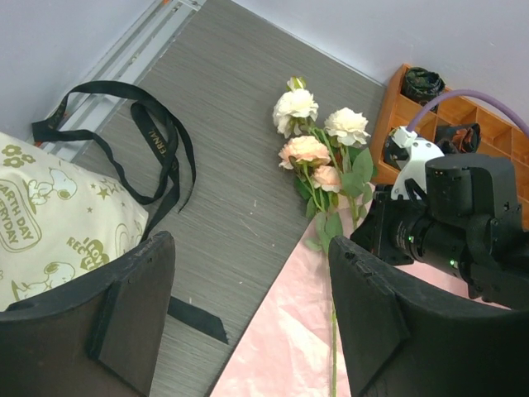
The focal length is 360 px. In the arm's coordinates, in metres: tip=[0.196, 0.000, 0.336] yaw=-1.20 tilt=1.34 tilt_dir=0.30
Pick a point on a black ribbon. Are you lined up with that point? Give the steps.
Black ribbon: pixel (184, 312)
Where the gripper would land if lowered straight down: (172, 329)
Offset right in the image ≈ 0.012 m
Offset up in the image ≈ 0.020 m
Image right, in the arm's axes = (cos(yaw), sin(yaw)) = (cos(-1.20), sin(-1.20)) = (0.362, -0.932)
Image up, in the arm's axes = (-sin(yaw), cos(yaw)) = (0.932, 0.362)
Move = offset right × image right + offset up × image up = 0.012 × (0.362, -0.932) + 0.020 × (0.932, 0.362) = (0.023, -0.004) m
Target = tip + move = (0.196, 0.000) + (0.023, -0.004) = (0.219, -0.004) m
Length of the move = √(0.023² + (-0.004)²) = 0.023 m
Lined up (within 0.02 m)? 0.023 ≥ 0.02, so no
